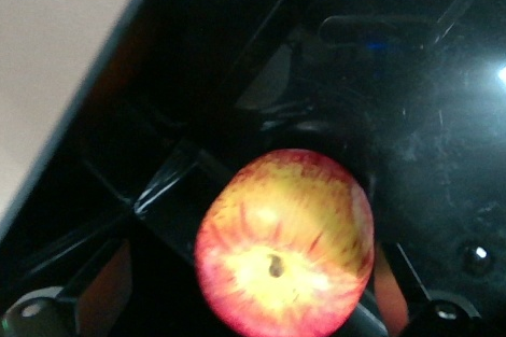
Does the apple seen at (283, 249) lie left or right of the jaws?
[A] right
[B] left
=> [A]
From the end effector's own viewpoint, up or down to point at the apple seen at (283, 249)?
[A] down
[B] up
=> [B]
